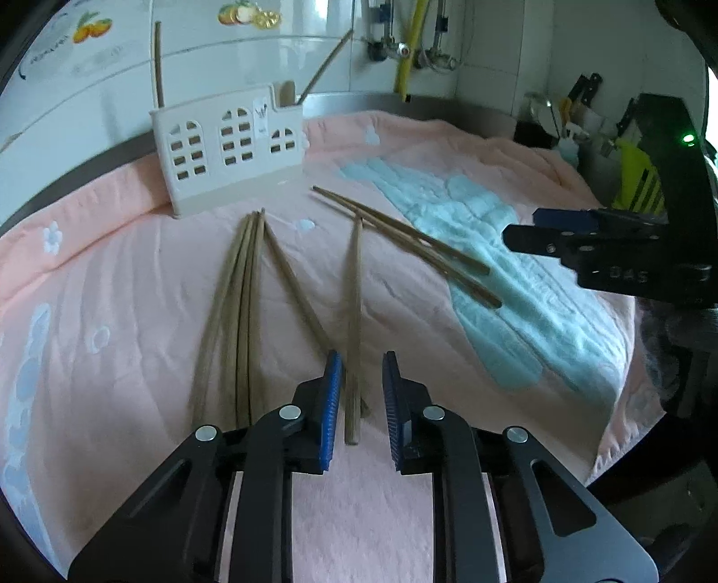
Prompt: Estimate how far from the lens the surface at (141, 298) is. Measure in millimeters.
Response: The camera is 185 mm from the surface at (141, 298).

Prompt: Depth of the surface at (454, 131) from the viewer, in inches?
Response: 20.0 in from the camera.

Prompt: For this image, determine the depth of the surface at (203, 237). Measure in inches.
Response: Looks like 9.9 in.

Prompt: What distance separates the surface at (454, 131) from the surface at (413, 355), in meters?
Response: That's roughly 0.543 m.

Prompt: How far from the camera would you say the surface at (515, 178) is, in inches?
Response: 15.8 in, roughly.

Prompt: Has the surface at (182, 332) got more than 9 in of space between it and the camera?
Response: Nope.

